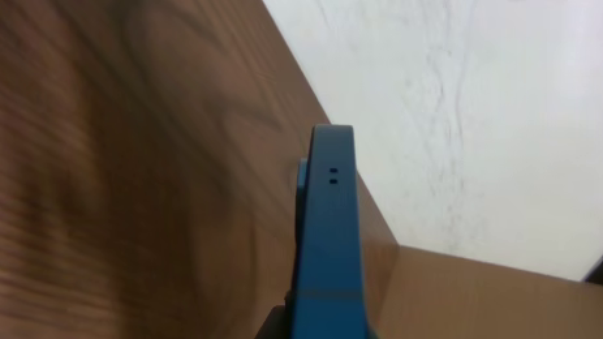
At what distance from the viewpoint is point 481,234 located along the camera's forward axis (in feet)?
2.328

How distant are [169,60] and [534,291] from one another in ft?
2.569

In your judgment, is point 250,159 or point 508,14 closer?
point 508,14

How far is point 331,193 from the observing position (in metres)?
0.091

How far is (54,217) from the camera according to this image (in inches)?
9.28

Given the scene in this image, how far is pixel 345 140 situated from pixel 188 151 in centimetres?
23.1

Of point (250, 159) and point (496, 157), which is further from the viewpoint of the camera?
point (496, 157)

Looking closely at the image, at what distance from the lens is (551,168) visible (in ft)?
1.493

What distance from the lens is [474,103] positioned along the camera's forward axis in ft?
1.316

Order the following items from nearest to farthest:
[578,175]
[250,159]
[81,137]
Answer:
1. [81,137]
2. [250,159]
3. [578,175]

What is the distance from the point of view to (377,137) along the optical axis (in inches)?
20.85

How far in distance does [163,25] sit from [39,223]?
0.143 m

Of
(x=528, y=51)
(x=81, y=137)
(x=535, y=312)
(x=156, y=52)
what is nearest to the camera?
(x=81, y=137)

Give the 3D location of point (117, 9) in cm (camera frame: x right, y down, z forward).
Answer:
(-10.7, -9.3, 25.2)

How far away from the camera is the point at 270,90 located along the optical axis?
406 mm

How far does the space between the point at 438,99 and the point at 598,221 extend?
0.306 m

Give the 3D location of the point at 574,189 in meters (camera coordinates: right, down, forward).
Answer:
(0.321, 0.024, 0.478)

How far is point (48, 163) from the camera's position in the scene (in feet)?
0.753

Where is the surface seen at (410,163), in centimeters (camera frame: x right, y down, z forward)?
(14.8, -0.8, 56.5)

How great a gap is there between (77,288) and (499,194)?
0.501m

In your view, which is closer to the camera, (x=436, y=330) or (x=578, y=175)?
(x=578, y=175)

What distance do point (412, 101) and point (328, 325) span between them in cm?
39.3

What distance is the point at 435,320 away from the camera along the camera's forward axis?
830mm
